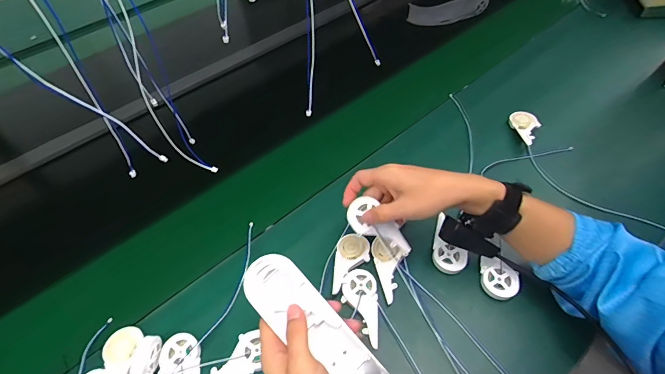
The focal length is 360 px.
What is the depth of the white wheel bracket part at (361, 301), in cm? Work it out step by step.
Opposite edges: (369, 271), (371, 346)
True span ≈ 9.5 cm
Span in the image = √((371 - 369)² + (346 - 271)²) = 75 px
Depth = focal length × true span / span in the image = 360 × 9.5 / 75 = 45.6 cm
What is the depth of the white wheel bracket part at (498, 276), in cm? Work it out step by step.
Opposite edges: (498, 258), (498, 300)
True span ≈ 5.4 cm
Span in the image = 300 - 258 = 42 px
Depth = focal length × true span / span in the image = 360 × 5.4 / 42 = 46.3 cm
